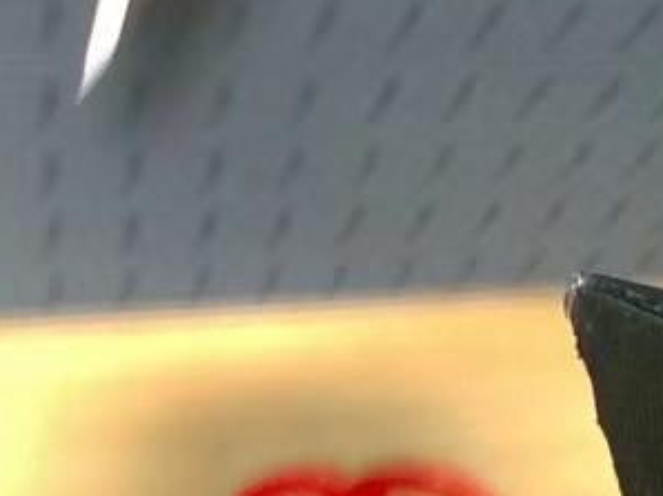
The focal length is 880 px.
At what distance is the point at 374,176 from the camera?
31.4 centimetres

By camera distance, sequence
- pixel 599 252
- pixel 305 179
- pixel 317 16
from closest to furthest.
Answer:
pixel 317 16, pixel 305 179, pixel 599 252

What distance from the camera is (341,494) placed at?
272mm

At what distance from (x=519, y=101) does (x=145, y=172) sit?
127mm

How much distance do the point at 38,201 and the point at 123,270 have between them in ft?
0.133

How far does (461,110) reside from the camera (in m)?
0.301

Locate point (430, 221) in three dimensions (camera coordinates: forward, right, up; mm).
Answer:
(336, 35, 10)

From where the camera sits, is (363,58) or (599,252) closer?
(363,58)

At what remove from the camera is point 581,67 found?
30.0 cm

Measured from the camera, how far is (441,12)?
27.0cm

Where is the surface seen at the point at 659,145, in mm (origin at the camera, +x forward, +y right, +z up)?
(339, 117, 37)

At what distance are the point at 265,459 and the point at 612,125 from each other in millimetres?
168

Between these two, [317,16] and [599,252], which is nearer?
[317,16]

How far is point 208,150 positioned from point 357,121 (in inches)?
1.97

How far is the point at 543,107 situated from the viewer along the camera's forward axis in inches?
12.17

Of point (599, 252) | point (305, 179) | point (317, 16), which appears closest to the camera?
point (317, 16)

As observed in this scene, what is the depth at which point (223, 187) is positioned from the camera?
11.92 inches

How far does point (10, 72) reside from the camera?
24.8cm

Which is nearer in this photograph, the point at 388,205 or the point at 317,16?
the point at 317,16

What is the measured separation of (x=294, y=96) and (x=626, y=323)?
0.194m

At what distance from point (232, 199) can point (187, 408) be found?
7.5cm

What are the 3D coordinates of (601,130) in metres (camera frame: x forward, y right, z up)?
(0.325, 0.093, 0.042)

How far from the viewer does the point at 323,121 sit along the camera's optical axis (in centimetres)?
29.1
